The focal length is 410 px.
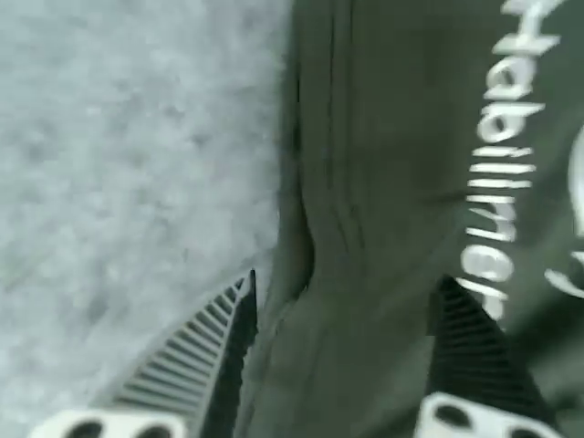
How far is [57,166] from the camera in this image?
0.151 m

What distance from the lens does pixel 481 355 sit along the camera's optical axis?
0.091 meters

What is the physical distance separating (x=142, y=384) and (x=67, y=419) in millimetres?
15

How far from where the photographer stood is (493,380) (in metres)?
0.084

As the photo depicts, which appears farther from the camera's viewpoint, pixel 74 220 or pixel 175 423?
pixel 74 220

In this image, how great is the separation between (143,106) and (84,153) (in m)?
0.028

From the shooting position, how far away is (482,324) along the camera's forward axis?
103mm

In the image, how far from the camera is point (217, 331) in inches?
3.96

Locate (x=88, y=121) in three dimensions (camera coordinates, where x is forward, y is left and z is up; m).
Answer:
(0.148, 0.070, 0.034)

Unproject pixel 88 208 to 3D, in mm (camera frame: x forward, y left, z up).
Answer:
(157, 74, 3)

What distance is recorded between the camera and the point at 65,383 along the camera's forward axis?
0.184m

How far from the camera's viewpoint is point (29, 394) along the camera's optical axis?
0.603 ft

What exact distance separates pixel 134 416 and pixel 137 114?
0.109 metres

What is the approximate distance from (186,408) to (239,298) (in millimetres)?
37

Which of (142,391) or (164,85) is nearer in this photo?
(142,391)

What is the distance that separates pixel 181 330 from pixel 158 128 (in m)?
0.083

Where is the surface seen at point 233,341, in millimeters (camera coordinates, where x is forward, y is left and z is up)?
(100, 12, -30)

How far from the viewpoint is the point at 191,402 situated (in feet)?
0.264

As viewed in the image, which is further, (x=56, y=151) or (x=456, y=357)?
(x=56, y=151)

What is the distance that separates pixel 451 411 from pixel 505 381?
1.9 centimetres

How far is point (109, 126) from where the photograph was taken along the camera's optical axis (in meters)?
0.149
